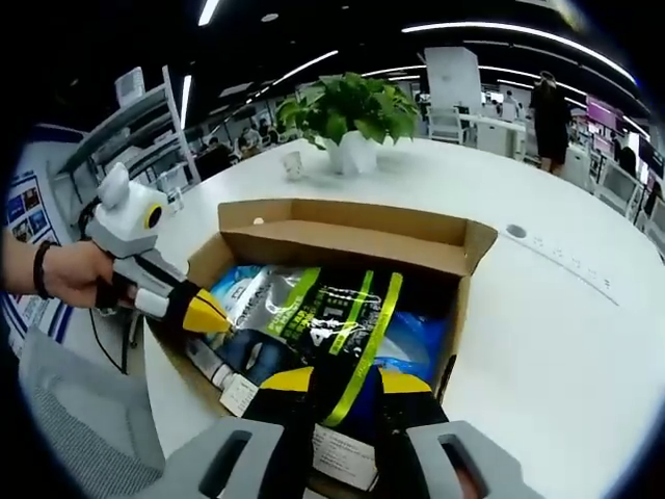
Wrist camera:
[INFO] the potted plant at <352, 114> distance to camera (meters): 0.426
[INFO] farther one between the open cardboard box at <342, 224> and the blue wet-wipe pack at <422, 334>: open cardboard box
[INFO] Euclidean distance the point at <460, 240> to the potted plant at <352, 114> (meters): 0.388
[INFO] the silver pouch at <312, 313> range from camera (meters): 0.165
